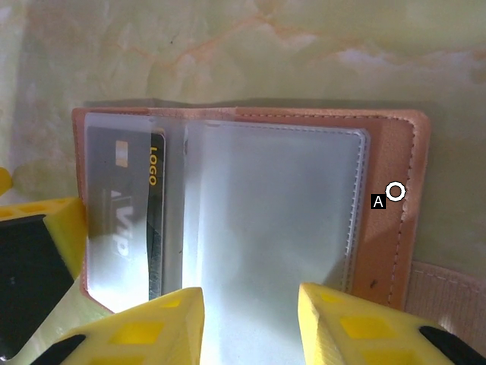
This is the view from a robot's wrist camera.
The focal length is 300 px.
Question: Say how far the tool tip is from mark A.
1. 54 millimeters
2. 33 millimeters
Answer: 1

